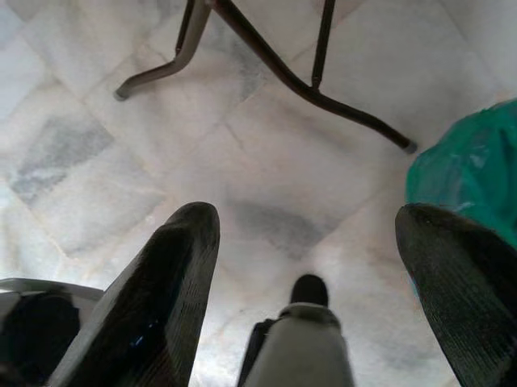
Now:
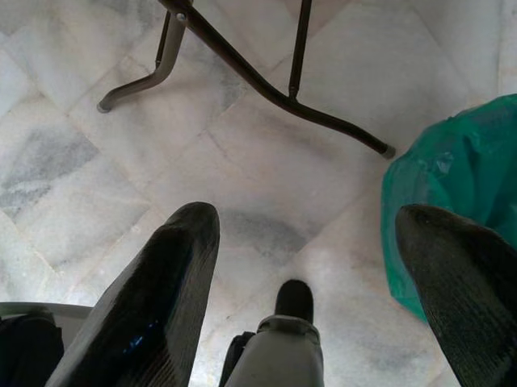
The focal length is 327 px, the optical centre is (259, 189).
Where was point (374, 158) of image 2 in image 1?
[395, 153]
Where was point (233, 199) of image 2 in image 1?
[249, 191]
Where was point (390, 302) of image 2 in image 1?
[408, 301]
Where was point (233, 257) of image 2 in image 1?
[248, 250]
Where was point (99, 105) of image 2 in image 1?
[116, 92]
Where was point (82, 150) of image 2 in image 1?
[98, 138]
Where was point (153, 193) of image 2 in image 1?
[168, 183]
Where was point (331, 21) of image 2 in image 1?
[354, 11]
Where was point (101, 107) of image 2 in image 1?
[117, 95]
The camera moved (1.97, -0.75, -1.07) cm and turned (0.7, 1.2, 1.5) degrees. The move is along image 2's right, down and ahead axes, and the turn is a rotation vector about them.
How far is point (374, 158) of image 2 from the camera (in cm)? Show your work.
Match in image 1: (395, 153)
Lens distortion: small
Corrected for the turn = (395, 153) rotated by (-0.7, -1.2, -1.5) degrees = (386, 154)
Parallax in x = 386 − 374 = 12 px
Pixels from centre = 386 − 259 = 127 px
Depth = (focal length × move right − pixels from centre × move ahead) / parallax = (327 × 1.97 − 127 × (-1.07)) / 12 = (644.19 − (-135.89)) / 12 = 780.08 / 12 = 65.0 cm
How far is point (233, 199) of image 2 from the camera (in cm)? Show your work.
Match in image 1: (249, 191)
Lens distortion: small
Corrected for the turn = (249, 191) rotated by (-0.7, -1.2, -1.5) degrees = (242, 195)
Parallax in x = 242 − 233 = 9 px, too small to triangulate
Estimated depth ≈ 67.6 cm
